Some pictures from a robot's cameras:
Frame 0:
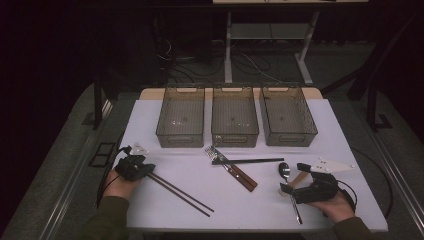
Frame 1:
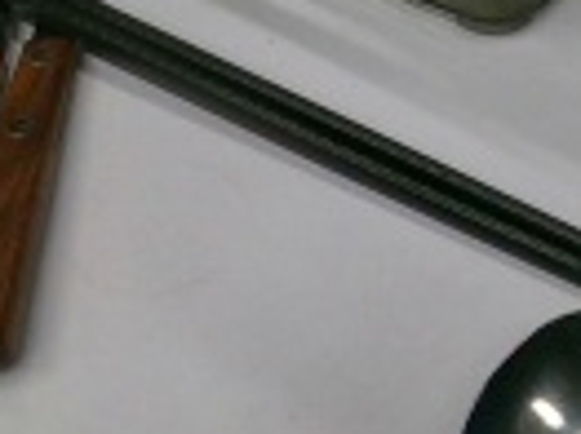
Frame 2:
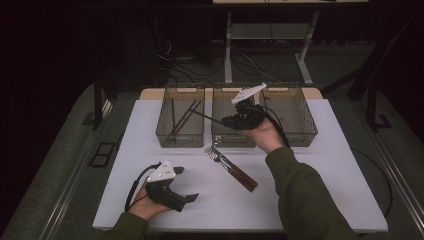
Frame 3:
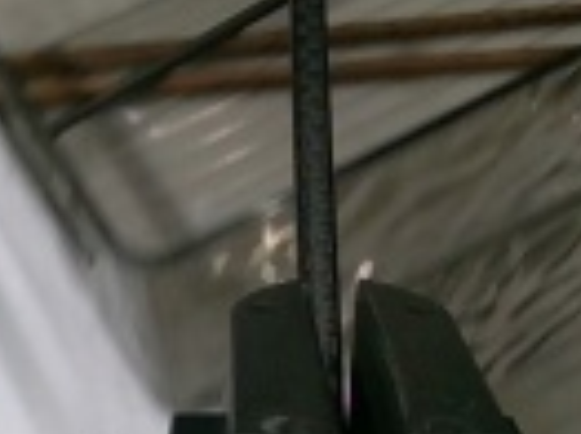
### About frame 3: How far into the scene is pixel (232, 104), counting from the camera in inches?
Somewhere near 12.4 in.

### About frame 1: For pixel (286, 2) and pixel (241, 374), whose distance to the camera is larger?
Pixel (286, 2) is the farther one.

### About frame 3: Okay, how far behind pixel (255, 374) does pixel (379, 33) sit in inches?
Estimated 9.7 in.

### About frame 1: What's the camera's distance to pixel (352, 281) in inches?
Its depth is about 7.3 in.

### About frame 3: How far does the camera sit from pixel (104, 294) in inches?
I'd say 9.4 in.

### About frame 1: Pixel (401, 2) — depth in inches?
Roughly 9.9 in from the viewpoint.

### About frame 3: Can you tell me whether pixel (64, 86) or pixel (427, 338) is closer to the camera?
Pixel (427, 338) is the nearer one.

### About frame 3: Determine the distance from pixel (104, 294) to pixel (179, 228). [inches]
About 2.0 in.

